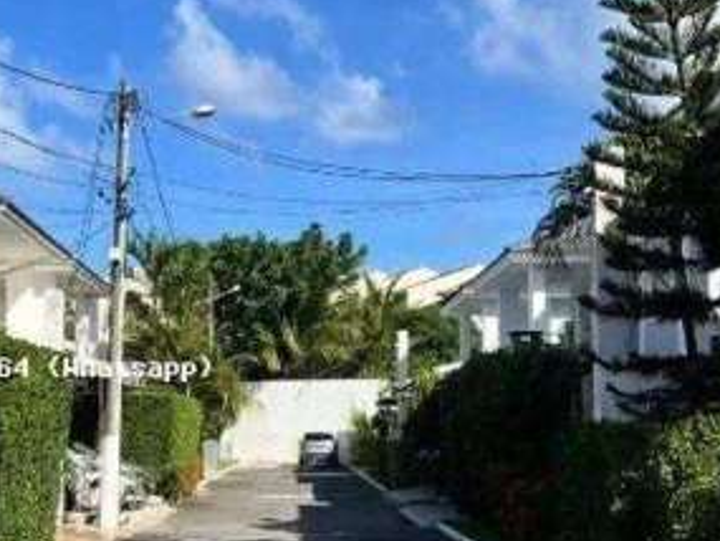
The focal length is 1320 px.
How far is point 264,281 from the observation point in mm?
60040

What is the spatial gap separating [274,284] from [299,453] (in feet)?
32.1

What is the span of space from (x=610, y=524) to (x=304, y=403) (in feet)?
133

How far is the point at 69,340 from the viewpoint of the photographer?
3661cm

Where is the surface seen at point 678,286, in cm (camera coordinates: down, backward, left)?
(20, -1524, -357)

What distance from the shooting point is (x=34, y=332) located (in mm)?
31296

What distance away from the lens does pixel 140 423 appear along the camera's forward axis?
1147 inches

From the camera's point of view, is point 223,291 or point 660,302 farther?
point 223,291

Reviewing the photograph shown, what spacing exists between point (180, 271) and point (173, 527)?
2526 centimetres

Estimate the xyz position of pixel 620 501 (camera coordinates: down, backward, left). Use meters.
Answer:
(2.29, -13.14, -2.56)

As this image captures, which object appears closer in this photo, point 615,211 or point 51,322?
point 615,211

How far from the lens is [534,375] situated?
20.2m

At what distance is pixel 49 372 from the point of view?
16.2 m

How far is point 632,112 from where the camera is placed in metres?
15.5

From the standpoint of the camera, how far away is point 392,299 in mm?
58783

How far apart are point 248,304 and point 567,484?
45486 millimetres

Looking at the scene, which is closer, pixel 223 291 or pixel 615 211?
pixel 615 211

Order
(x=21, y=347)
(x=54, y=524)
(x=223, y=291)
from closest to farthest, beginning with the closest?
(x=21, y=347) → (x=54, y=524) → (x=223, y=291)

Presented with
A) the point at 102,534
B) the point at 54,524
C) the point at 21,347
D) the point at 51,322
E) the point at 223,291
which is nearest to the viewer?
the point at 21,347

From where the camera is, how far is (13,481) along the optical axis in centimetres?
1385

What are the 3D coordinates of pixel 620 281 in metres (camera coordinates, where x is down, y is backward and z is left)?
(0.15, -16.15, -3.10)

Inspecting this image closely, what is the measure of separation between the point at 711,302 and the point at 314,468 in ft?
118

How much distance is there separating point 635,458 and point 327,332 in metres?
44.6
